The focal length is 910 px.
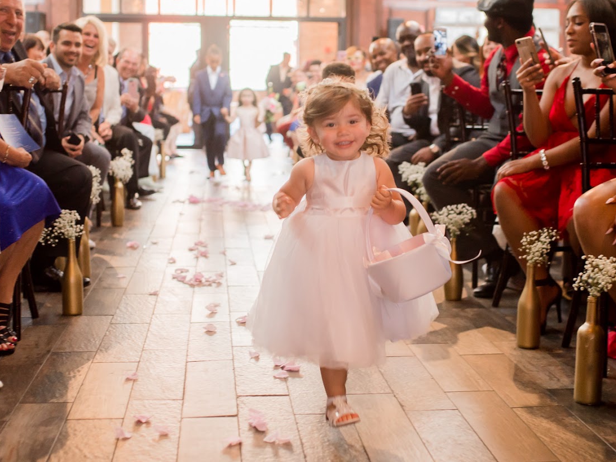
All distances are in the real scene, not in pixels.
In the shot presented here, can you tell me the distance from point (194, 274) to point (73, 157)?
106 centimetres

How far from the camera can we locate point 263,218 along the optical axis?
7.89 m

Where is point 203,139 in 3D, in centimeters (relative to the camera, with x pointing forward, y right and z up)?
(1232, -142, 124)

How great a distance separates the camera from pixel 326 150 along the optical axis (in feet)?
10.0

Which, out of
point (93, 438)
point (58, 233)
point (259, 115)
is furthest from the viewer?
point (259, 115)

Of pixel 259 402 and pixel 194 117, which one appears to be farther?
pixel 194 117

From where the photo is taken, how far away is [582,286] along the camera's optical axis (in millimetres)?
3189

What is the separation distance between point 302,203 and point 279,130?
10171 mm

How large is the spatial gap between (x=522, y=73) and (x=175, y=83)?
13.6 m

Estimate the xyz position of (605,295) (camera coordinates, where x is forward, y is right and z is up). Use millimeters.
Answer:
(3312, 1092, -236)

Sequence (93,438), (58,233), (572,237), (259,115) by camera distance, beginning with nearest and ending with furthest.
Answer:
(93,438), (572,237), (58,233), (259,115)

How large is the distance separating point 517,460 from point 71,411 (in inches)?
57.4

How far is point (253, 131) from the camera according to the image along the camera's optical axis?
38.2 ft

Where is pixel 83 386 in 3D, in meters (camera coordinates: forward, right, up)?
(3.33, -0.81, -0.56)

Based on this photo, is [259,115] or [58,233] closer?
[58,233]

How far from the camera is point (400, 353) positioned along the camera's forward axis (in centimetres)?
382

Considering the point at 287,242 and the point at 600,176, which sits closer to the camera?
the point at 287,242

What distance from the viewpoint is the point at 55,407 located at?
3.10 metres

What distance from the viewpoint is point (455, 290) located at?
480 cm

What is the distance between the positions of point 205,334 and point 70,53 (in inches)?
104

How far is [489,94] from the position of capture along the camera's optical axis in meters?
5.24

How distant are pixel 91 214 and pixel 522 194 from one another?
175 inches

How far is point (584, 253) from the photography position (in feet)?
11.6
